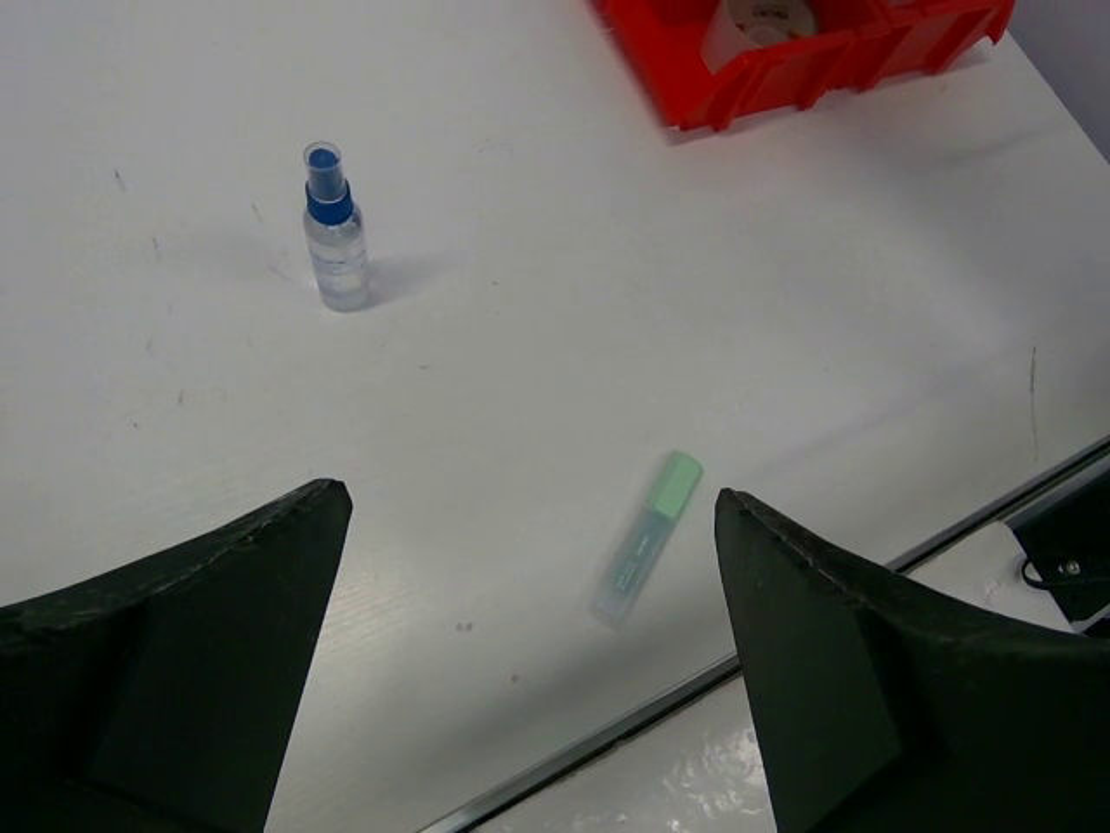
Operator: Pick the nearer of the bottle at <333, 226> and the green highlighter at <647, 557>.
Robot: bottle
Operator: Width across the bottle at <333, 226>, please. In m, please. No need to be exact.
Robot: 0.03
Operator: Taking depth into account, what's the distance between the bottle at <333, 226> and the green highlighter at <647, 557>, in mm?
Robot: 261
